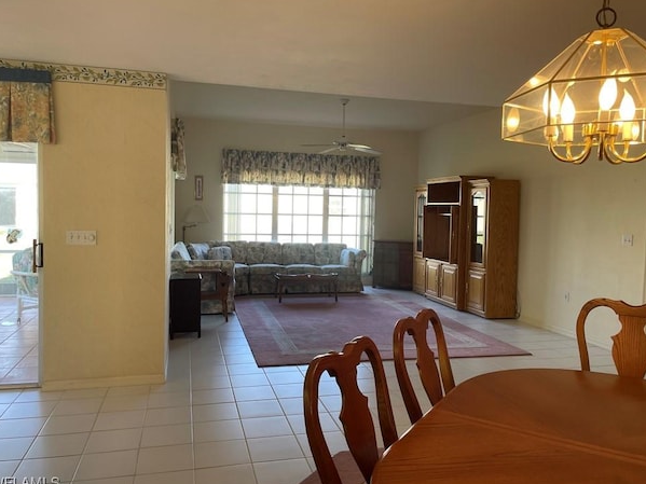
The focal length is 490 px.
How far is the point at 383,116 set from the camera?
7.46 metres

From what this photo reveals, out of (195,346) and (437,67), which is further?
(195,346)

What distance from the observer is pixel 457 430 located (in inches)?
54.4

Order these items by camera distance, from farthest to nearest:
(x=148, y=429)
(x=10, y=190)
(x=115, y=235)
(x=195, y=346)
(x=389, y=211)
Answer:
(x=389, y=211), (x=10, y=190), (x=195, y=346), (x=115, y=235), (x=148, y=429)

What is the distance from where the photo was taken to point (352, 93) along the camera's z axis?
417cm

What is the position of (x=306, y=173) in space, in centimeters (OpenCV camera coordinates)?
(-28, -119, 843)

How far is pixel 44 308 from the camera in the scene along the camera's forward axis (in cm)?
356

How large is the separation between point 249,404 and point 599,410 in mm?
2313

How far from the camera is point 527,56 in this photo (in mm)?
3196

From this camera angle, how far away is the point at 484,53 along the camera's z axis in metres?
3.14

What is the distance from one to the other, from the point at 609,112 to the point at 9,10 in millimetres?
2934

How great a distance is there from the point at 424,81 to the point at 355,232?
17.1ft

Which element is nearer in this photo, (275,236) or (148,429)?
(148,429)

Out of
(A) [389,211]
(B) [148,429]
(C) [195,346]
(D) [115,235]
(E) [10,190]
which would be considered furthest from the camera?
(A) [389,211]

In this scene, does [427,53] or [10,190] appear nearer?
[427,53]

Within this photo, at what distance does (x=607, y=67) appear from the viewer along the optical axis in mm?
1836

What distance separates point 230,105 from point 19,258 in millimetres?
3258

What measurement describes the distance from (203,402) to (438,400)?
80.8 inches

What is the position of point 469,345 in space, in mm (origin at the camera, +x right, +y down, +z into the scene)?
(1460, 1030, 4875)

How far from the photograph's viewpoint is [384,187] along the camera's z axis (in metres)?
8.85

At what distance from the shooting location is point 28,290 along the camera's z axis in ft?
18.0

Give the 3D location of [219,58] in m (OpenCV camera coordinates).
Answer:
(-0.70, -1.24, 3.30)

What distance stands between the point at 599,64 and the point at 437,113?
5468 mm
